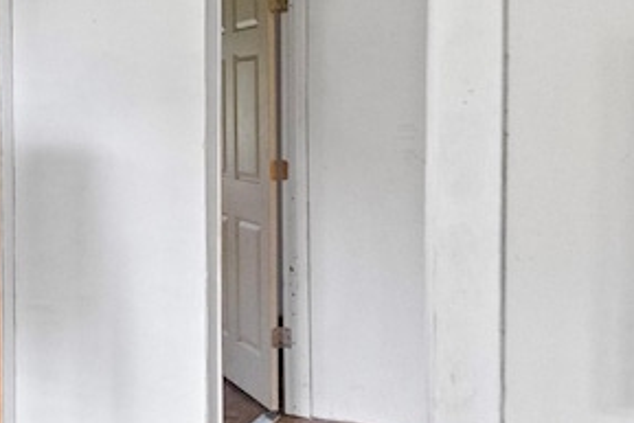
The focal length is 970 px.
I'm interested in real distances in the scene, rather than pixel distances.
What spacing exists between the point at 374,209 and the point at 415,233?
0.20 metres

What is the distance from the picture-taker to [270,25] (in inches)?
159

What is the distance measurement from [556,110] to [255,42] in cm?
235

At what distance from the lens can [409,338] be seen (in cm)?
404

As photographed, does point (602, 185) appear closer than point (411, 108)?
Yes

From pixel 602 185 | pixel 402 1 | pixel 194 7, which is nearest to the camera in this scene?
pixel 602 185

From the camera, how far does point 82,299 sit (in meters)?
3.25

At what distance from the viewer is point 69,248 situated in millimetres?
3256

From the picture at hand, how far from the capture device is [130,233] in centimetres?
318

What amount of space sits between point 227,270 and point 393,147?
1.02 metres

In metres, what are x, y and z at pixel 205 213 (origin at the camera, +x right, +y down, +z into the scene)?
(-0.36, 0.01, 3.10)

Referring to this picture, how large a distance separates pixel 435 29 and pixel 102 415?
189 cm

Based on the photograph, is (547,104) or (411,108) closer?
(547,104)

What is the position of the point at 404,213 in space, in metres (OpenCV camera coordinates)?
(0.34, 0.01, 4.01)

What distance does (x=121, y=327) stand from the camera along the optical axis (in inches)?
126

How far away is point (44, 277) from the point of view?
331 centimetres

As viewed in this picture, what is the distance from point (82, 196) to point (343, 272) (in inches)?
51.7

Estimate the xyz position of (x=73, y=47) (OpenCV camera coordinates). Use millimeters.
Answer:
(-814, -554, 3182)

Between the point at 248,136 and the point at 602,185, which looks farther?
the point at 248,136

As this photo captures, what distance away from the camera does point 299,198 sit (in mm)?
4138

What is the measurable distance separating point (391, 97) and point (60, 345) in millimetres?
1651

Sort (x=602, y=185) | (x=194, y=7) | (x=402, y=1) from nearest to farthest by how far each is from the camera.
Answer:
1. (x=602, y=185)
2. (x=194, y=7)
3. (x=402, y=1)

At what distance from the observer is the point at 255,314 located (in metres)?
4.25
